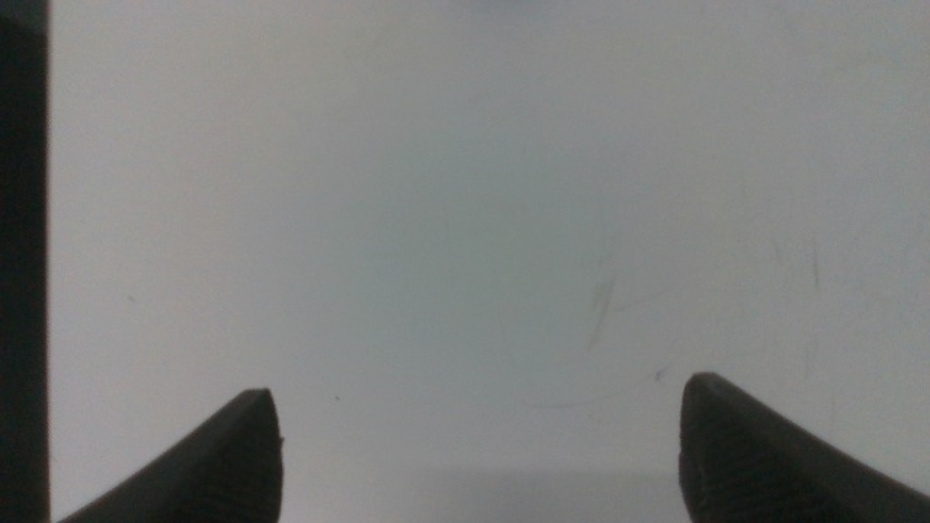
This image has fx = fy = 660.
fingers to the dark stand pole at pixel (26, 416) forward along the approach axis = 6.6 in
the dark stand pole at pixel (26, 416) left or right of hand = left
